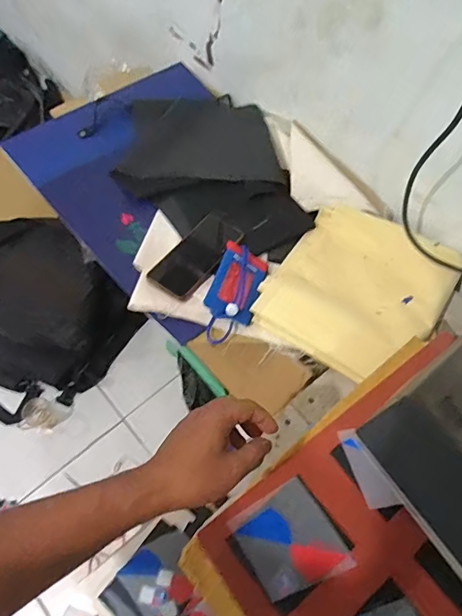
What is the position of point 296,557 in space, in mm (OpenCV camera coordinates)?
(66, 251, 455)

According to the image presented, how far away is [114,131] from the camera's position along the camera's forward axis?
35.91 inches

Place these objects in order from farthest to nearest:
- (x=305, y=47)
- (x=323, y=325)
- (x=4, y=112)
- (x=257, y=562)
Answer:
(x=4, y=112)
(x=305, y=47)
(x=323, y=325)
(x=257, y=562)

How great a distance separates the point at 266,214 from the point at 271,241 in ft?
0.157

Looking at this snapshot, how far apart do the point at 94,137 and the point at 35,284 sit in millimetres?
522

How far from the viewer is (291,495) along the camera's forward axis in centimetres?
48.1

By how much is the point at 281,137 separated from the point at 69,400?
902 millimetres

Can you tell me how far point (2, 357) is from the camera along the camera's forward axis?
1276 millimetres

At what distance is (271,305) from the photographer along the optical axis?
2.243 feet

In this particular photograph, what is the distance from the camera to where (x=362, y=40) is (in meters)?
0.680

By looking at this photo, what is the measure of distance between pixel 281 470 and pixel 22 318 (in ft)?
3.323

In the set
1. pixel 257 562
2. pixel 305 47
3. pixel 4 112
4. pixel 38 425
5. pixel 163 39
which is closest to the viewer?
pixel 257 562

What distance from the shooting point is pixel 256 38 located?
32.41 inches

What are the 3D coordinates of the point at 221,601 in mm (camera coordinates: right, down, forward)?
(-10, 290, 447)

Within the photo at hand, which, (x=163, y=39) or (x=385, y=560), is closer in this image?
(x=385, y=560)

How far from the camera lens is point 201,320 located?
70.0cm

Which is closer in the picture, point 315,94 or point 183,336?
point 183,336

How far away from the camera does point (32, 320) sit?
127.7cm

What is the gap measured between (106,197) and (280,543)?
2.262 feet

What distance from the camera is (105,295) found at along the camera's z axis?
124.1 cm

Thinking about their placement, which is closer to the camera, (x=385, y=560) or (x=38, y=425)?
(x=385, y=560)

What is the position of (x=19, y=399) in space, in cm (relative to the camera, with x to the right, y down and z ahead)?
(-58.6, 25.4, 127.8)

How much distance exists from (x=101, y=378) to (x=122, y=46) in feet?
2.808
